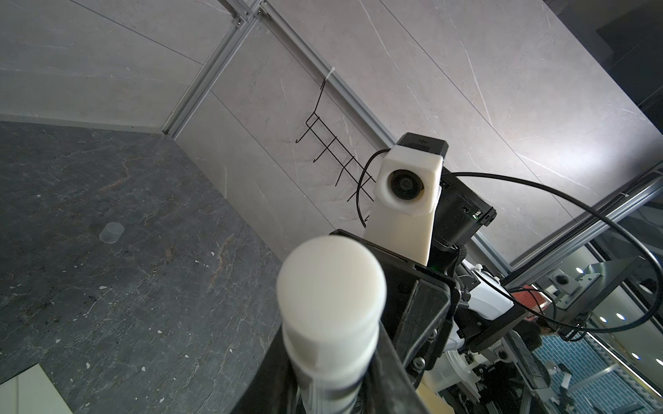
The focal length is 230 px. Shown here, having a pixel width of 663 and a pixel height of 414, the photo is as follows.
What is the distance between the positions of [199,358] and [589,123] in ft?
3.17

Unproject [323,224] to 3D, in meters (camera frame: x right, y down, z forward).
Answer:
(-0.026, 0.085, 0.743)

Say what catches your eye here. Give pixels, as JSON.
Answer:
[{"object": "small clear cap", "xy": [111, 233]}]

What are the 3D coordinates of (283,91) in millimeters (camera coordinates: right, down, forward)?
(-143, -294, 696)

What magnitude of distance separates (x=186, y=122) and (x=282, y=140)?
34.0 cm

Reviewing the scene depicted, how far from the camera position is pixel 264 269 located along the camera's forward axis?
0.64 metres

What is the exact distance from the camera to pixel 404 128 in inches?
25.60

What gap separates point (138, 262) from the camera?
0.41 metres

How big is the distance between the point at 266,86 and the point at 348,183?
1.215 ft

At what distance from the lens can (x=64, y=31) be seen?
408mm

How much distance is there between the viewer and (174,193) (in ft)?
1.91

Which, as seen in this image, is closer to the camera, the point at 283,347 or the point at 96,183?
the point at 283,347

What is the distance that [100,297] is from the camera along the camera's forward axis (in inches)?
13.48

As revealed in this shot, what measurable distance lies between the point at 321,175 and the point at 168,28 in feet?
1.64

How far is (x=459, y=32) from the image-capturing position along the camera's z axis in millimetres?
587

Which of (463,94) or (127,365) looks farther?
(463,94)

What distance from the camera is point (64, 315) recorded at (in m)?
0.30

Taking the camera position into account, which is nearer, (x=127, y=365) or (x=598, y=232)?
(x=127, y=365)
